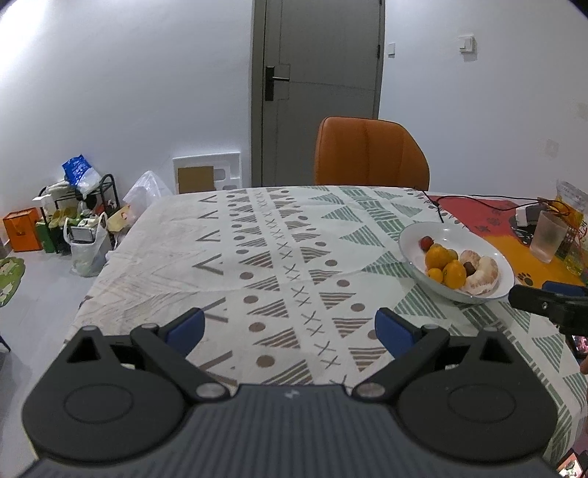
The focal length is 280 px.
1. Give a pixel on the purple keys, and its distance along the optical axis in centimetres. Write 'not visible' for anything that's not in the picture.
not visible
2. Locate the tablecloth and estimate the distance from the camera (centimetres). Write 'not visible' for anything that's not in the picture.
(257, 257), 39.1 cm
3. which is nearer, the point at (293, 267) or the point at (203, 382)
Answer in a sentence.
The nearer one is the point at (203, 382).
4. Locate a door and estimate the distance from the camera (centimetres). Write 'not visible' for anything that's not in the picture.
(320, 88), 156.4 cm
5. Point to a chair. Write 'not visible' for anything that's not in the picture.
(369, 154)
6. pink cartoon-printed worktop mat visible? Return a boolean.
false
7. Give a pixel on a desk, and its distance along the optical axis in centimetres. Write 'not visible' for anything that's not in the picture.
(257, 235), 45.0 cm
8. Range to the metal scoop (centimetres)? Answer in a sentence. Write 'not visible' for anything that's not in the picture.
not visible
